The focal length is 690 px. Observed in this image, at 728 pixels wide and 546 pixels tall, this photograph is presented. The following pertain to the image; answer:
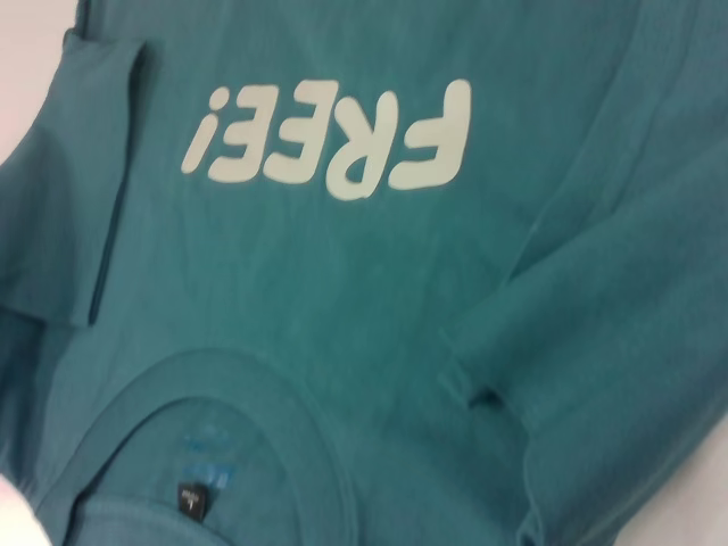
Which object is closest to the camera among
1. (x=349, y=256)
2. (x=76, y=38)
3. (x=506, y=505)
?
(x=506, y=505)

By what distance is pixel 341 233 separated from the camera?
0.308 metres

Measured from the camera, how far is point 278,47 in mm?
368

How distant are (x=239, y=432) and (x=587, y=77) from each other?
20.7 cm

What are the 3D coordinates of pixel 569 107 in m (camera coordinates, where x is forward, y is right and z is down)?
(0.261, 0.075, -0.063)

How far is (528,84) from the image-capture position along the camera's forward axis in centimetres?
27.4

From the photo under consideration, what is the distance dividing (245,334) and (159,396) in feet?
0.195

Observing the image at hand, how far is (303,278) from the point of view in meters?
0.313

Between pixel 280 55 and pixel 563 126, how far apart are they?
0.171m

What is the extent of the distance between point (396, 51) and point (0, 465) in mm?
314

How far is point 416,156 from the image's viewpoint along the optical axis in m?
0.296

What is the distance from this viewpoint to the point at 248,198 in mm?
349

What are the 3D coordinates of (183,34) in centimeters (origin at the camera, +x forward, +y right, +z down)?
(42.1, -11.3, -14.6)

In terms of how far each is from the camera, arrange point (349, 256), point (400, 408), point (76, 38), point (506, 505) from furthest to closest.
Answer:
point (76, 38), point (349, 256), point (400, 408), point (506, 505)

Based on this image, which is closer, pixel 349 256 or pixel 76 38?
pixel 349 256

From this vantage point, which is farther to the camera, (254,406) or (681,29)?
(254,406)

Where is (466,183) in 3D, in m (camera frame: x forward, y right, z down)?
(0.277, 0.039, -0.037)

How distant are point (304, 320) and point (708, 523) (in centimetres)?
17.3

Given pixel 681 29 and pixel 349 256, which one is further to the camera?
pixel 349 256

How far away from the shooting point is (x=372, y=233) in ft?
0.977

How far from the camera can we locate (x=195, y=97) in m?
0.398

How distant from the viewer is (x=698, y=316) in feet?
0.687

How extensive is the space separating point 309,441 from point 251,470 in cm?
3.4
